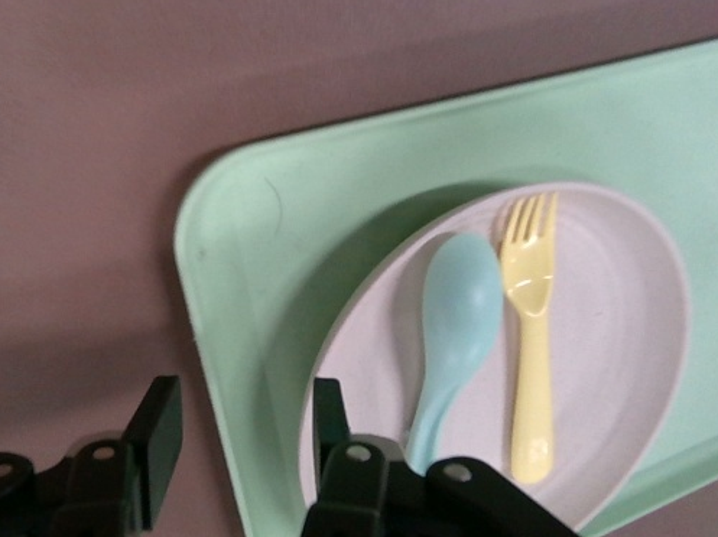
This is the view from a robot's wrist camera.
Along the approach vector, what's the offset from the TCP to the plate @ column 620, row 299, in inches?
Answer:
4.1 inches.
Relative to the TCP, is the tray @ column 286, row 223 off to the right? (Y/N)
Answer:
Y.
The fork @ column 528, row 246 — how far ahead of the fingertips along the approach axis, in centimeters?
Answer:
7.5 centimeters.
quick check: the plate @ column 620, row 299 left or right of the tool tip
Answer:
Right.
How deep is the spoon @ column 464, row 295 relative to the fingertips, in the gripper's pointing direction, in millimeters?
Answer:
58 millimeters.
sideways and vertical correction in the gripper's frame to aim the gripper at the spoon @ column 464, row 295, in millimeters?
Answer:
83 millimeters to the right, 29 millimeters up.
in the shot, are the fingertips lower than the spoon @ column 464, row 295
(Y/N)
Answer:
Y.
